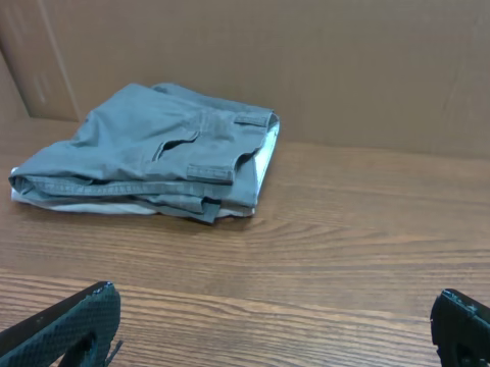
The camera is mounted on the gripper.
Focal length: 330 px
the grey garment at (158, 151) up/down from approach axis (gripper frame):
6.0 cm down
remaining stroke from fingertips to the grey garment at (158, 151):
28.5 cm
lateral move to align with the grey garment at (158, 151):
13.7 cm left
